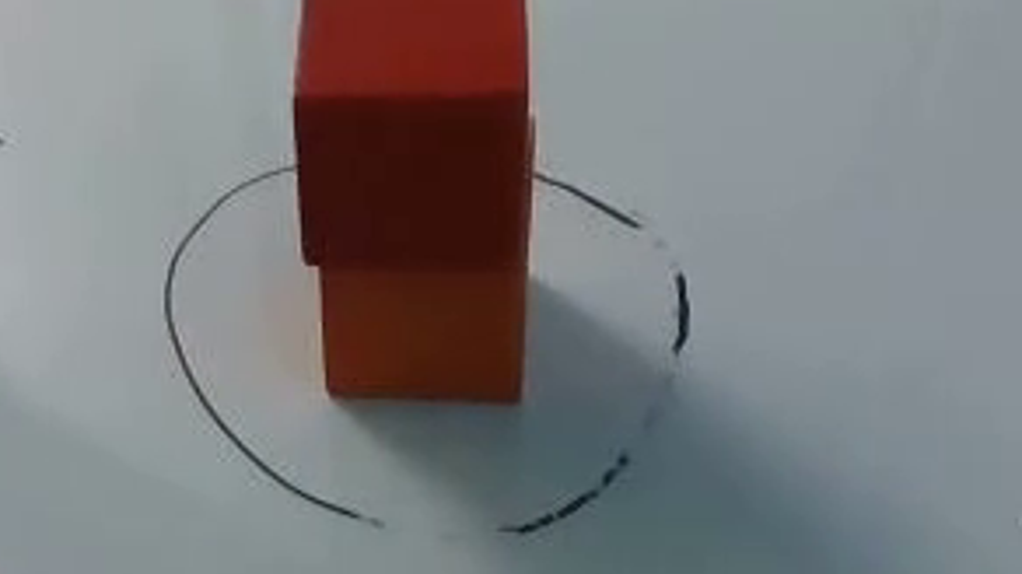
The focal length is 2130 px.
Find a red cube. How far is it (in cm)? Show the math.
Position in the image: (414, 169)
Opposite edges: (295, 112), (526, 112)
Size in the image = 526 - 295 = 231 px
True size ≈ 4.9 cm
Depth = focal length × true size / size in the image = 2130 × 4.9 / 231 = 45.2 cm
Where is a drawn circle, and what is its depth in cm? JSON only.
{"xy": [439, 467], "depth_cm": 51.7}
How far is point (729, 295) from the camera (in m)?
0.548
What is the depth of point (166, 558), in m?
0.506
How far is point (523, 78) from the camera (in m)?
0.449
